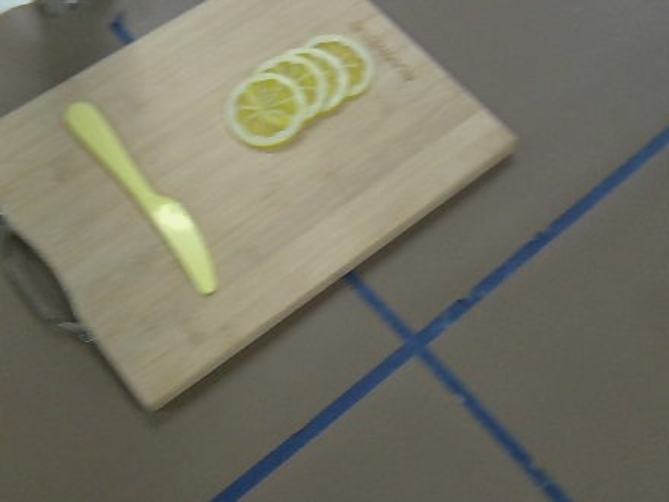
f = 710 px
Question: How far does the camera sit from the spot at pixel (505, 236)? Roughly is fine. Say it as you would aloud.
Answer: Fifty-one centimetres.

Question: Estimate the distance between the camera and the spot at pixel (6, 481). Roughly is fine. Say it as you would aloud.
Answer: Forty-two centimetres.

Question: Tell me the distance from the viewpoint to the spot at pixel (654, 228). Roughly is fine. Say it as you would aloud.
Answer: Fifty-three centimetres.

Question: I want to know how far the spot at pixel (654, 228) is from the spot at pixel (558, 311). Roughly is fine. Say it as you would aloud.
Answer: Ten centimetres.

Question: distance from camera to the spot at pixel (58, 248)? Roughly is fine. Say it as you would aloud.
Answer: Forty-seven centimetres.

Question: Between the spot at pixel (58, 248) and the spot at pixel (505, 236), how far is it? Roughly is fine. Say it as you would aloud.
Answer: Thirty-one centimetres.

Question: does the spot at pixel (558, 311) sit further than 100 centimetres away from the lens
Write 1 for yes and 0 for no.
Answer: 0

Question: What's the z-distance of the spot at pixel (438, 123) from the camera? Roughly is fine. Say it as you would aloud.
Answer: Fifty-four centimetres.

